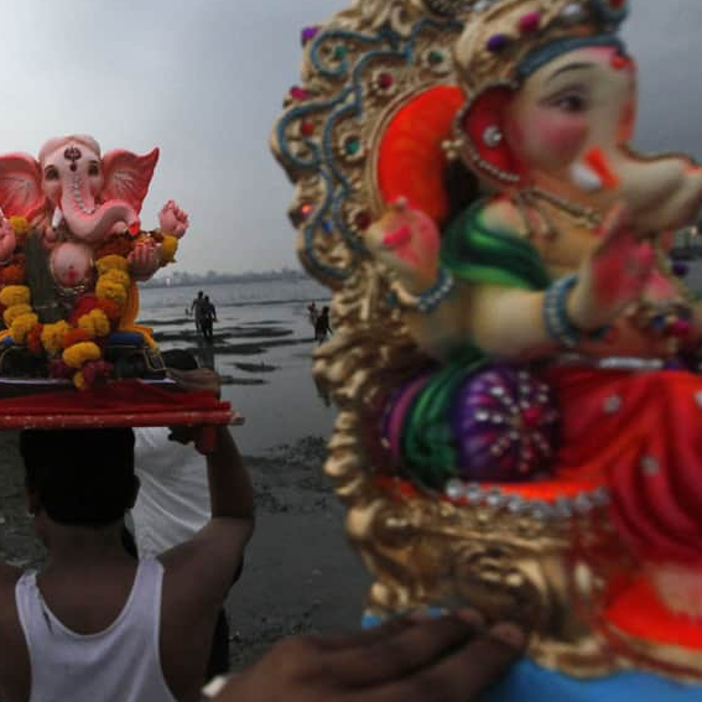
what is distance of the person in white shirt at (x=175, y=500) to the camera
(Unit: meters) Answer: I'd estimate 1.61 m.
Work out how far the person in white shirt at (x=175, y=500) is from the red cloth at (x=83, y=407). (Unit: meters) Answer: ~0.36 m
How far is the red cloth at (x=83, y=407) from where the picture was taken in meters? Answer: Looks like 1.33 m.
